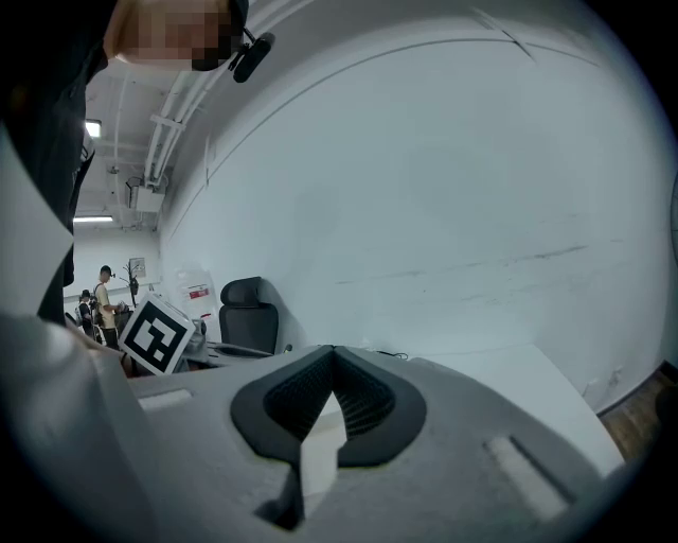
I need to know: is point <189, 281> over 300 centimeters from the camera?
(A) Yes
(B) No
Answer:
B
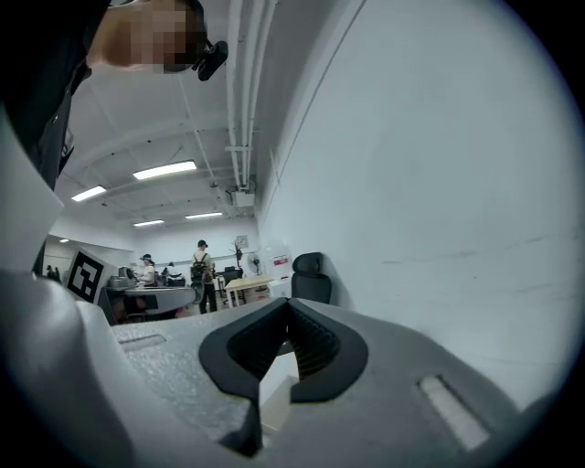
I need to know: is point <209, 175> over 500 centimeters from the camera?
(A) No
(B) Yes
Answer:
A
